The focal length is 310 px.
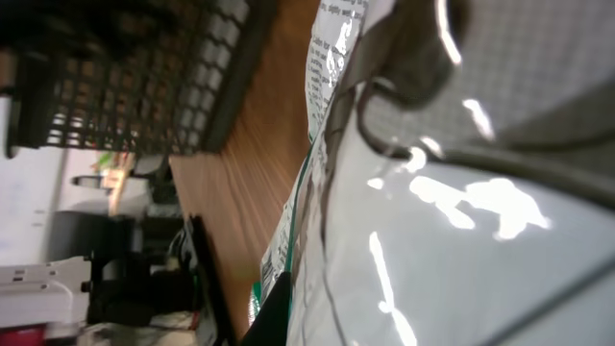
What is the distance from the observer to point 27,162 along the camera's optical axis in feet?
6.909

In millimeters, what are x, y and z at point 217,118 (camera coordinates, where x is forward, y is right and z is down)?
(516, -144, -89)

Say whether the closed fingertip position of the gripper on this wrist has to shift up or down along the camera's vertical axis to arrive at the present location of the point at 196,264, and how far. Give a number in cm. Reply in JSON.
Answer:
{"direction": "down", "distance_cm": 11.0}

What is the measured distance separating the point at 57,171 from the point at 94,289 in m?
2.409

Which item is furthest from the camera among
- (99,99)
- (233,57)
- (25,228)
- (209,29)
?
(25,228)

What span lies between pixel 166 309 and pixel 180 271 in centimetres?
6.5

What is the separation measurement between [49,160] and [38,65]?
2.351 meters

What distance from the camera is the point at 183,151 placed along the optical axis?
0.520m

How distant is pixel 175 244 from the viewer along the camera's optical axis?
22.04 inches

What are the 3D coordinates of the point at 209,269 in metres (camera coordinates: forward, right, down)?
(0.488, -0.149, 0.153)

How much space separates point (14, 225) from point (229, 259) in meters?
2.679

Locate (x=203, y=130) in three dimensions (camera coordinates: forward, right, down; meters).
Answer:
(0.516, -0.168, -0.070)

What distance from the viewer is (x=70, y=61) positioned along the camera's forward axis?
14.11 inches

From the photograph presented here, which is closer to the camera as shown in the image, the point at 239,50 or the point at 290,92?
the point at 290,92

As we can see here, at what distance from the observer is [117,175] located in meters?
1.934

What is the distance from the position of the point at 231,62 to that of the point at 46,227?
8.830 ft

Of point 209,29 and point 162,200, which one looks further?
point 162,200

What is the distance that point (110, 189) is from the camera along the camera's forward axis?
6.780 ft

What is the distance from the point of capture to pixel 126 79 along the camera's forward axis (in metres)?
0.413

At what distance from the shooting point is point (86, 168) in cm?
228.5

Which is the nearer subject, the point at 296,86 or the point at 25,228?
the point at 296,86

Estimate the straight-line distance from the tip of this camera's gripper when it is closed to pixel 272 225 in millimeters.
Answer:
296

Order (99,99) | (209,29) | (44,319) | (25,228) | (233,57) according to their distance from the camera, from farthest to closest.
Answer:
(25,228)
(233,57)
(209,29)
(99,99)
(44,319)

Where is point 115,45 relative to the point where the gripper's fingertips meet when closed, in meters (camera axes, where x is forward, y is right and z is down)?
(0.224, -0.195, -0.166)

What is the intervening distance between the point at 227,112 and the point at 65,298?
326 mm

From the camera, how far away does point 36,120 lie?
0.377 metres
